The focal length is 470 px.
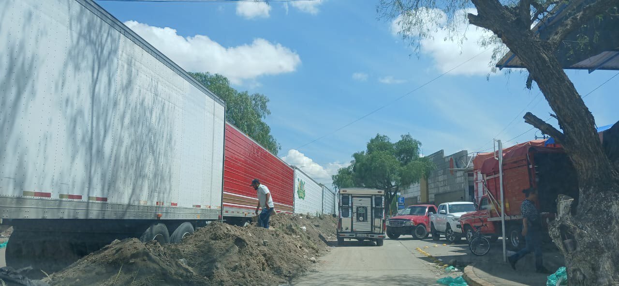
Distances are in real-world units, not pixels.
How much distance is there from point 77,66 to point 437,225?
19.3m

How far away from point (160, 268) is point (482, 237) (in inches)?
361

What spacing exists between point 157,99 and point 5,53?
3641 mm

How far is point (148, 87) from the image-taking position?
26.4 ft

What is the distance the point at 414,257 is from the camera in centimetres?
1387

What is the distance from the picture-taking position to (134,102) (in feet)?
24.6

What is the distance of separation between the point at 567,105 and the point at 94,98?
667 centimetres

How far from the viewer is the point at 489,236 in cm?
1562

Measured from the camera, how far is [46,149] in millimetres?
5398

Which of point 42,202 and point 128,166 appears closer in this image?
point 42,202

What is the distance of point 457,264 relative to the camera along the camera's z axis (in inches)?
444

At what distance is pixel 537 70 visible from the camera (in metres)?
7.24

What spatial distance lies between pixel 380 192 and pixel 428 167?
31.7 meters

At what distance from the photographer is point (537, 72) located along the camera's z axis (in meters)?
7.23

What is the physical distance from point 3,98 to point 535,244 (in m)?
8.89

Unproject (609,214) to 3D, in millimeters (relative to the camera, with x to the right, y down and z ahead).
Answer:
(3922, 931, 6160)

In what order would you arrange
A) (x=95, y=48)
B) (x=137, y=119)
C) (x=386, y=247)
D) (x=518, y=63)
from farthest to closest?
(x=386, y=247) > (x=518, y=63) > (x=137, y=119) > (x=95, y=48)

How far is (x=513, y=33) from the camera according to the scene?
763cm

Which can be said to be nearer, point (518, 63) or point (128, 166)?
point (128, 166)

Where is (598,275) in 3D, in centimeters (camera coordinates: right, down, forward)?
(359, 165, 585)

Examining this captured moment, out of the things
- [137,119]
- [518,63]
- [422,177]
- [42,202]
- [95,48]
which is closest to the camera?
[42,202]

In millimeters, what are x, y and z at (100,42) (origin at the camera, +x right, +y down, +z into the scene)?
(-2893, -1388, 6523)
